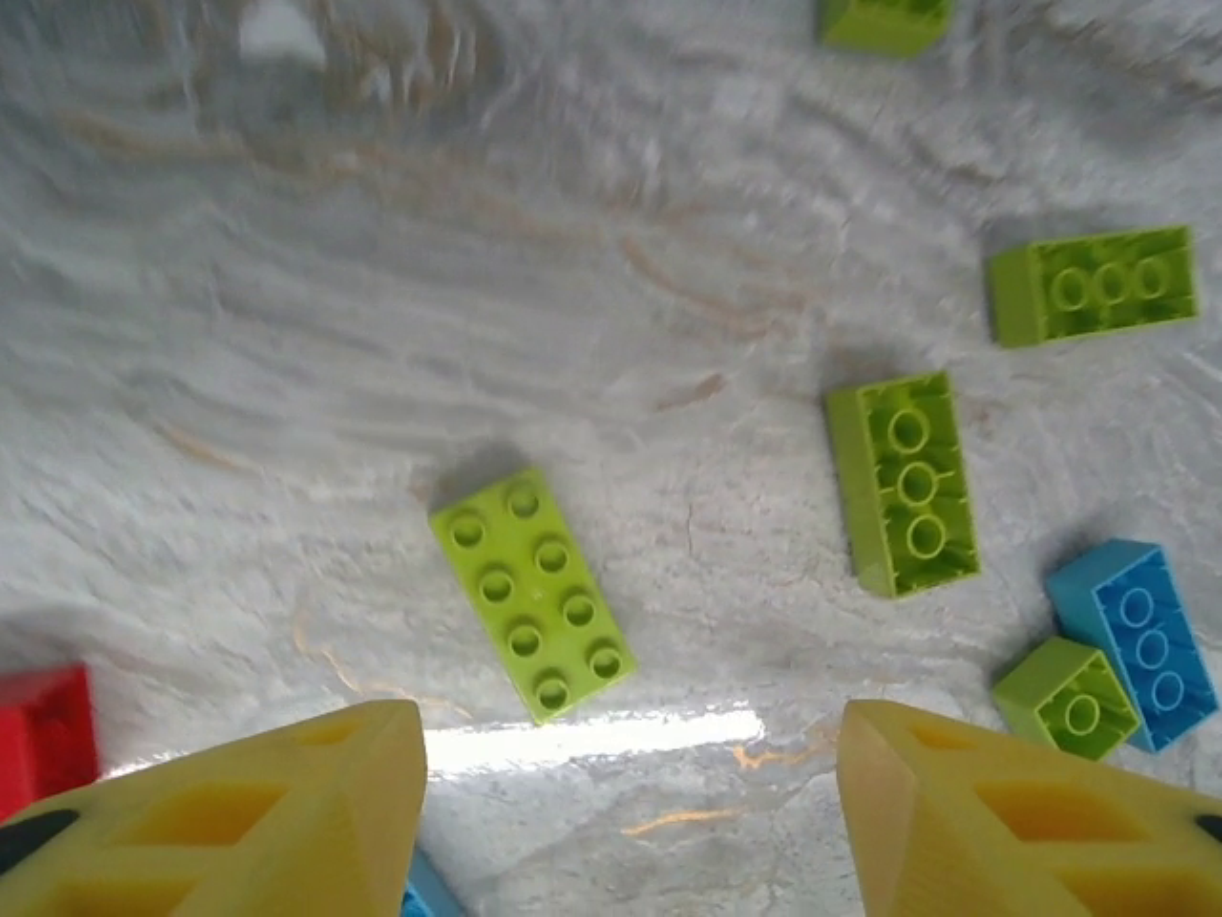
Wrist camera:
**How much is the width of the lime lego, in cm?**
The estimated width of the lime lego is 3.1 cm.

